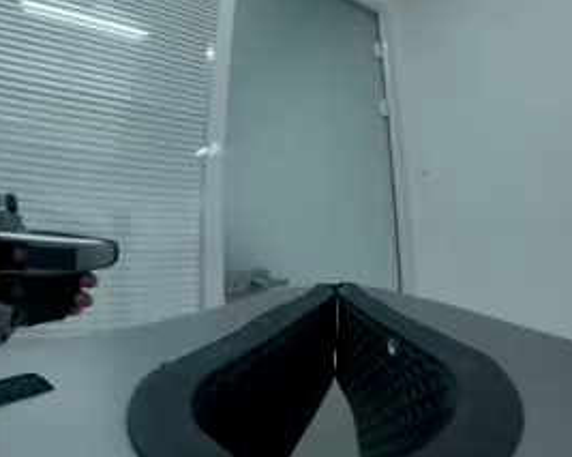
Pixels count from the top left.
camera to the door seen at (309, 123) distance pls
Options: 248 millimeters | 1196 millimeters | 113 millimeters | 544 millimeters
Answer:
1196 millimeters
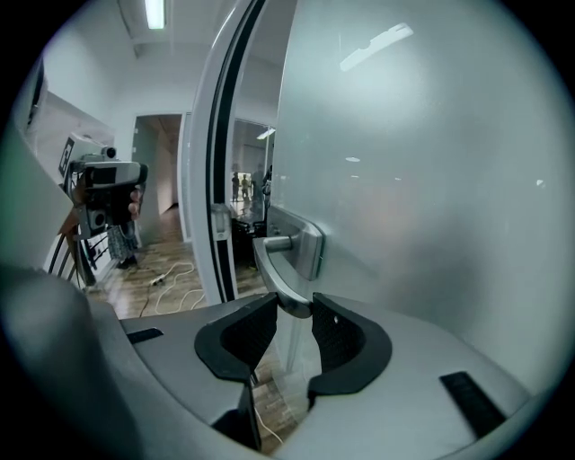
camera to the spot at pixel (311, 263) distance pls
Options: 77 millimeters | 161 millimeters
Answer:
161 millimeters
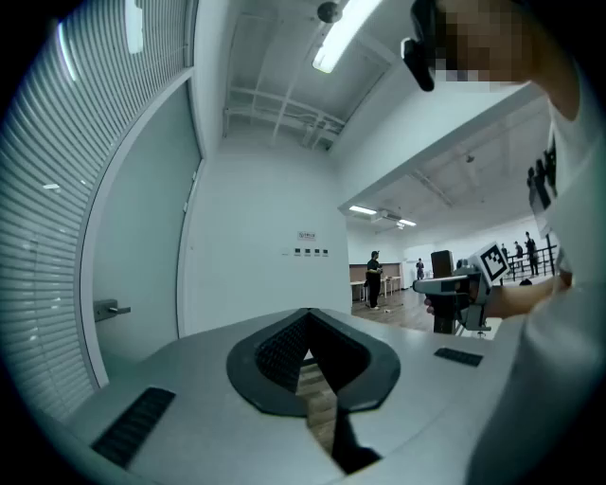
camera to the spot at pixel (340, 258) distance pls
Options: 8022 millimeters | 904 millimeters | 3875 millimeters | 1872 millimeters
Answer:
1872 millimeters
